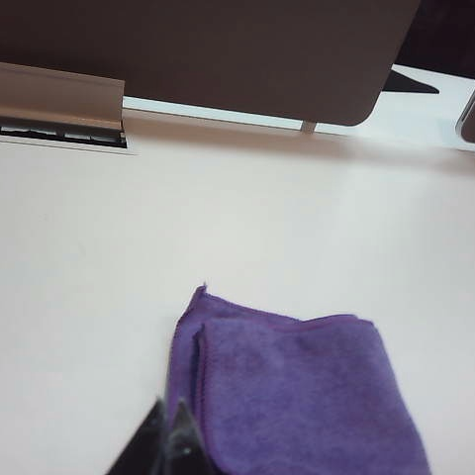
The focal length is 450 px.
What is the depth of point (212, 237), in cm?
44.0
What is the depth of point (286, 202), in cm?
53.6
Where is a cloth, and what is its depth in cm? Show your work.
Location: (287, 395)
Endpoints: (168, 380), (395, 380)
Size in the image = 395 - 168 = 227 px
Physical size ~ 15.2 cm
Distance from the camera = focal length * physical size / size in the image = 450 * 15.2 / 227 = 30.1 cm
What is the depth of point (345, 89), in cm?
71.7
